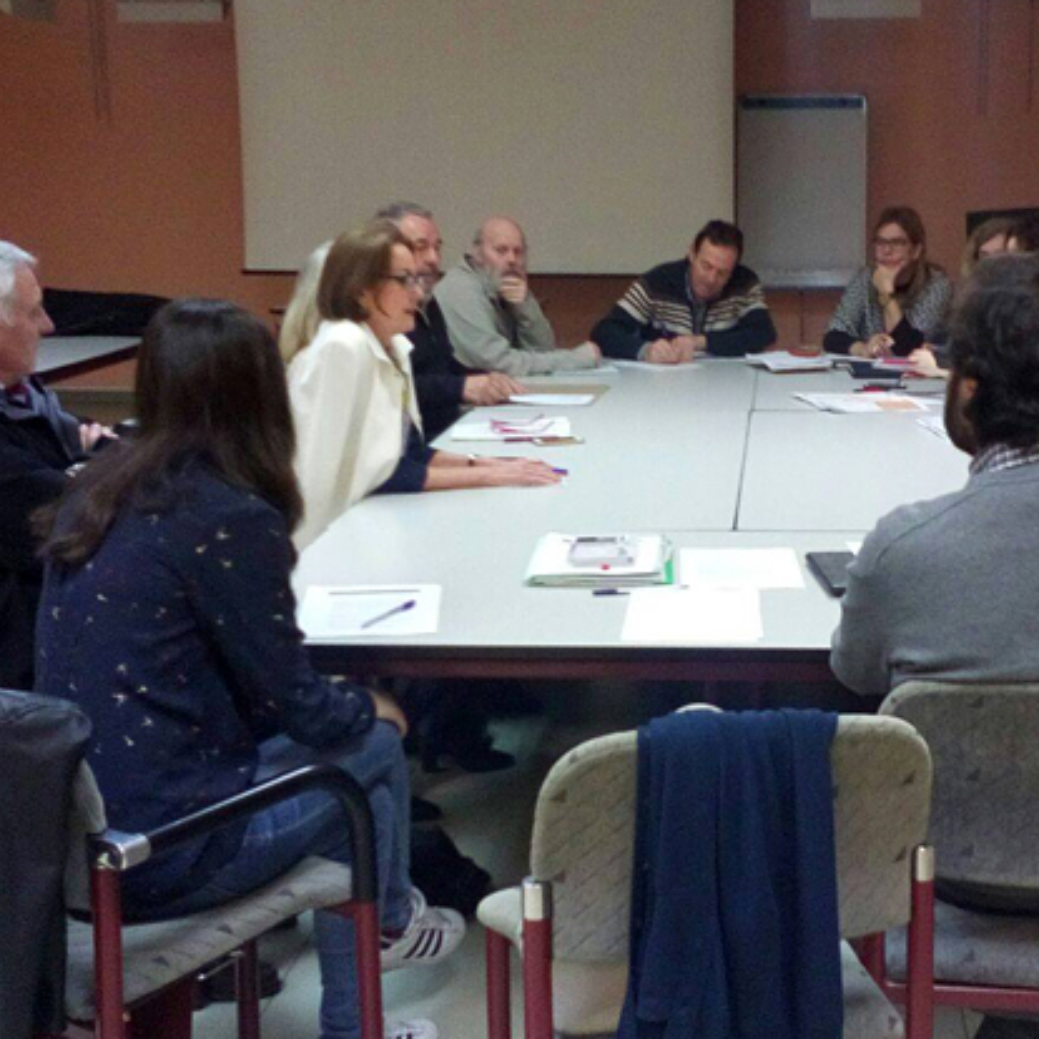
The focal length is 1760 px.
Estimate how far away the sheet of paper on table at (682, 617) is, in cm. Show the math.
Edges: (624, 617), (762, 617)
Physical size: about 19.6 cm
Apparent size = 762 - 624 = 138 px
Depth = focal length * physical size / apparent size = 1760 * 19.6 / 138 = 250.0 cm
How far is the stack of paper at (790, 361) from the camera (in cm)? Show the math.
Edges: (746, 361), (834, 361)
Physical size: about 28.7 cm
Apparent size = 834 - 746 = 88 px
Depth = focal length * physical size / apparent size = 1760 * 28.7 / 88 = 574.0 cm
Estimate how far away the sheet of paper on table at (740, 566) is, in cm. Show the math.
Edges: (676, 568), (802, 568)
Physical size: about 19.8 cm
Apparent size = 802 - 676 = 126 px
Depth = focal length * physical size / apparent size = 1760 * 19.8 / 126 = 276.6 cm
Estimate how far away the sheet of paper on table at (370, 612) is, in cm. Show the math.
Edges: (298, 613), (440, 610)
Physical size: about 20.3 cm
Apparent size = sqrt((440 - 298)^2 + (613 - 610)^2) = 142 px
Depth = focal length * physical size / apparent size = 1760 * 20.3 / 142 = 251.6 cm
